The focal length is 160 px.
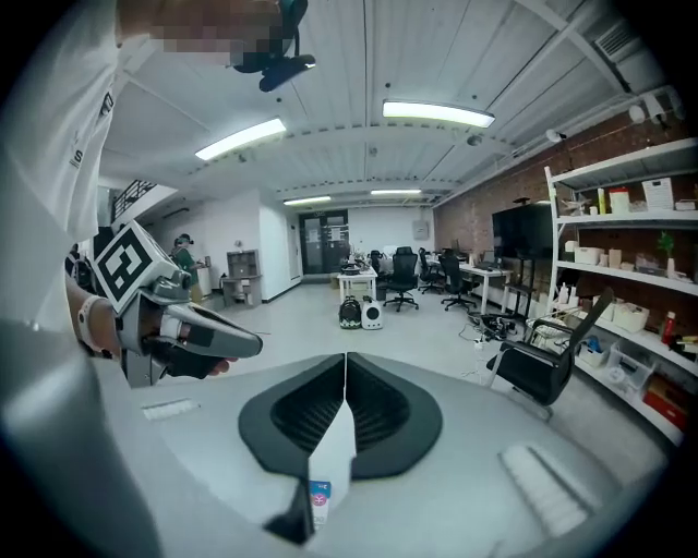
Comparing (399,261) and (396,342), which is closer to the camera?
(396,342)

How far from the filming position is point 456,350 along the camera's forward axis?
1611mm

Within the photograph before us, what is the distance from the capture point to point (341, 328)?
247.7 cm

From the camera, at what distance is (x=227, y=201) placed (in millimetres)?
3507

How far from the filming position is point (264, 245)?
3.781 m

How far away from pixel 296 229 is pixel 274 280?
6.536 ft

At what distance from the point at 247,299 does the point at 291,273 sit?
5.885 feet

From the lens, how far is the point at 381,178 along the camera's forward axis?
370.6 centimetres

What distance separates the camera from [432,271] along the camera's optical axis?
4266 mm

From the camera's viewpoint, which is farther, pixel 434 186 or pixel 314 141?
pixel 434 186

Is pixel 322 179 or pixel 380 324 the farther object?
pixel 322 179

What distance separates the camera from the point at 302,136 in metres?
1.968

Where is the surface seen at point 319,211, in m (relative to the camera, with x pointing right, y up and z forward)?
(-0.857, 1.993, 5.026)

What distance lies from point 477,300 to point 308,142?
4357 mm

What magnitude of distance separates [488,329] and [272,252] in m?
4.677

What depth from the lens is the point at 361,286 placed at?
15.308 feet

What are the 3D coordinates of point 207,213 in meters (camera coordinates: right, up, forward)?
(-3.755, 1.671, 3.552)

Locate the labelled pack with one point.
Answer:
(319, 500)
